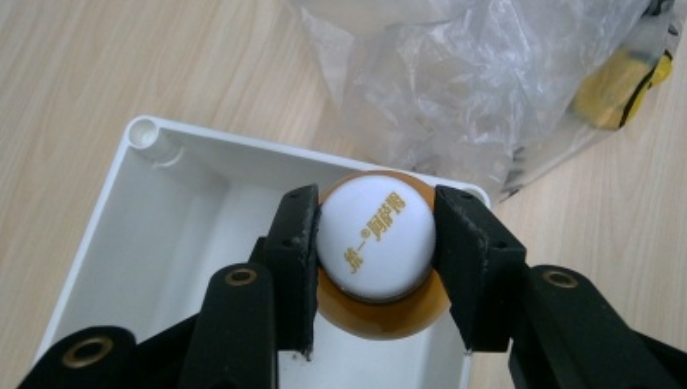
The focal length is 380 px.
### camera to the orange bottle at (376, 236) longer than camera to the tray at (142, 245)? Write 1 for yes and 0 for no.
0

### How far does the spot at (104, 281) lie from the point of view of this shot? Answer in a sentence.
In camera coordinates, the spot at (104, 281) has a depth of 20.2 centimetres.

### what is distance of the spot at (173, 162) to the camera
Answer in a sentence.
The camera sees the spot at (173, 162) at a depth of 22.1 centimetres.

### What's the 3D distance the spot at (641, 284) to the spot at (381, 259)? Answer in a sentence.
The vector from the spot at (641, 284) to the spot at (381, 259) has a length of 24.2 centimetres.

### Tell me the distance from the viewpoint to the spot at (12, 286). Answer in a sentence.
The camera depth at the spot at (12, 286) is 27.1 centimetres.

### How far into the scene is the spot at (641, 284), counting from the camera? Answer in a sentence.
The range from the camera to the spot at (641, 284) is 24.2 centimetres.

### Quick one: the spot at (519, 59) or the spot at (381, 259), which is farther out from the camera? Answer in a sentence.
For the spot at (381, 259) versus the spot at (519, 59), the deeper object is the spot at (519, 59).

